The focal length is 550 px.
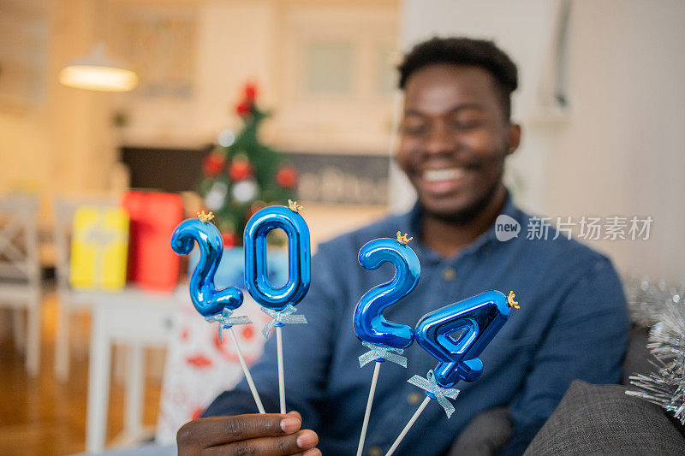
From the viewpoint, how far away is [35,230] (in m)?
2.78

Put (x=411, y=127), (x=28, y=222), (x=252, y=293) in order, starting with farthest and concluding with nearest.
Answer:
(x=28, y=222) → (x=411, y=127) → (x=252, y=293)

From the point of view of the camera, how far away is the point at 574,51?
67cm

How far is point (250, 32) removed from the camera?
4520 millimetres

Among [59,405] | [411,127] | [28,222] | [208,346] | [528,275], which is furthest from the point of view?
[28,222]

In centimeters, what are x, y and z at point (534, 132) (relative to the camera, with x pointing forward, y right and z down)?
(74, 26, -13)

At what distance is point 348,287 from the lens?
0.68 m

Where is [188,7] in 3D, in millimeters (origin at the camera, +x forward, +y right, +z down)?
(4859, -1348, -1938)

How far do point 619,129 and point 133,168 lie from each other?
502cm

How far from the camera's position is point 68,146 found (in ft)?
14.9

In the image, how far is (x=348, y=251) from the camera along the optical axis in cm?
71

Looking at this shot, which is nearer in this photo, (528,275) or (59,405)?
(528,275)

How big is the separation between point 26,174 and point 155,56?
1489 mm

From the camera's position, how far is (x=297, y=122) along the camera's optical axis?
4.79m

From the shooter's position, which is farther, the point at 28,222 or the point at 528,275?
the point at 28,222

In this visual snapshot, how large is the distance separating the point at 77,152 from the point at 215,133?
3.67ft

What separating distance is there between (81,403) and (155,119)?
3.19 meters

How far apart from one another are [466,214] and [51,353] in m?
2.95

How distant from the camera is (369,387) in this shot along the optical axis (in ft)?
1.99

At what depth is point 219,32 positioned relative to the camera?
179 inches

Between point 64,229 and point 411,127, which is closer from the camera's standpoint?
point 411,127

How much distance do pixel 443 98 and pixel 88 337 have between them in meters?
3.24

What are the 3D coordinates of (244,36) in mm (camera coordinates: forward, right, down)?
(4516, -799, -1563)
